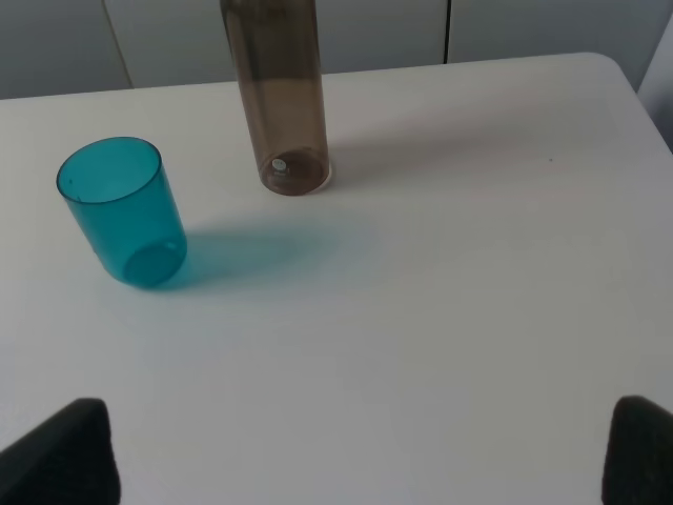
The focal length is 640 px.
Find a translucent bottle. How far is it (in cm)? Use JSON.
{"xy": [271, 34], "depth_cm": 43.1}
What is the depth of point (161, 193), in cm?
43.6
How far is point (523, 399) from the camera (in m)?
0.41
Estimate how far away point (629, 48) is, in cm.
81.2
